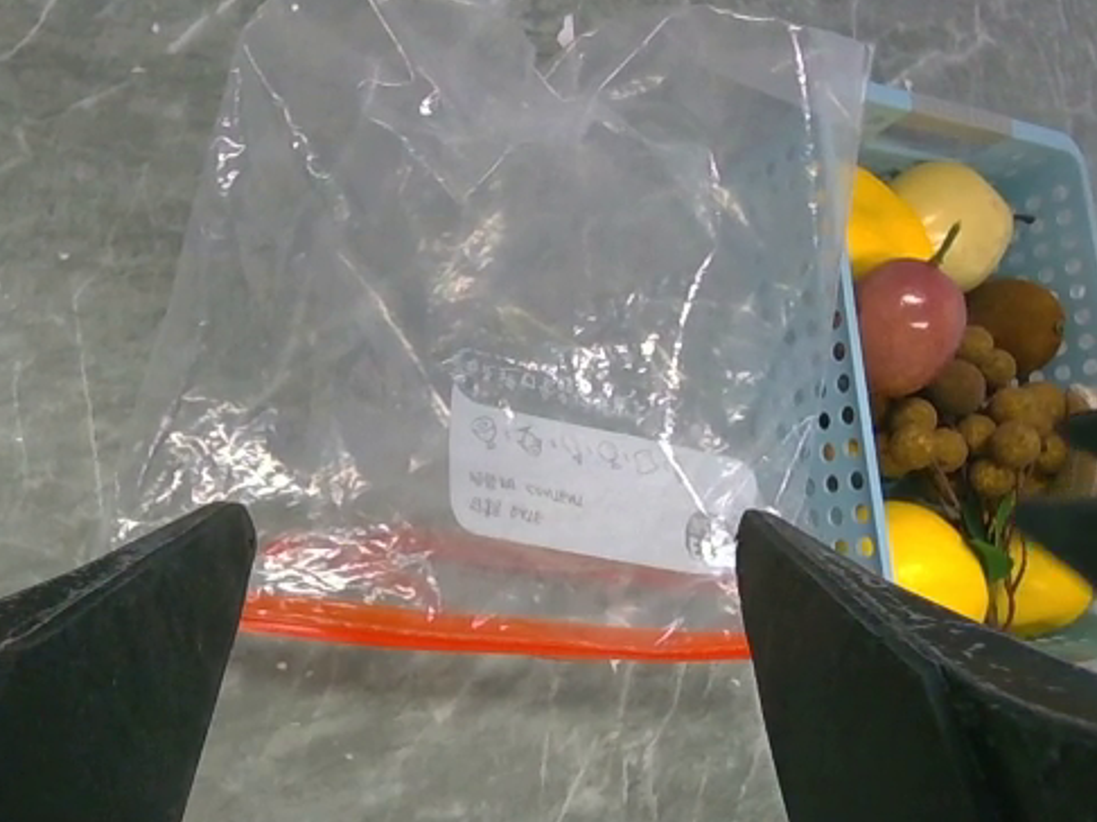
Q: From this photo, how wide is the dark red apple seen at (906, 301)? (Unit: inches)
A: It measures about 1.9 inches.
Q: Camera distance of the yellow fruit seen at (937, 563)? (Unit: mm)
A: The yellow fruit seen at (937, 563) sits about 397 millimetres away.
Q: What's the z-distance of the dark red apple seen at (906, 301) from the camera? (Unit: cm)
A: It's 38.6 centimetres away.
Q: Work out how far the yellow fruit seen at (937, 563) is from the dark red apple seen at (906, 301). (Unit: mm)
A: Best guess: 119 millimetres.
